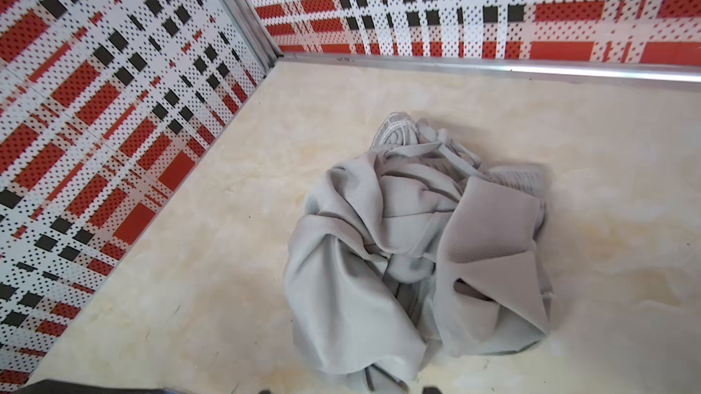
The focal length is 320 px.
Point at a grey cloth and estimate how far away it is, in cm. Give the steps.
Location: (407, 265)
Opposite edges: (298, 220), (548, 317)
Size in pixels = sqrt((548 - 298)^2 + (317 - 220)^2) = 268 px
Real size: about 19.3 cm
Distance = focal length * real size / size in pixels = 320 * 19.3 / 268 = 23.0 cm
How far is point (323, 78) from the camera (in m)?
0.54
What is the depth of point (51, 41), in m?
0.43
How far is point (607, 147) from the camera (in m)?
0.30
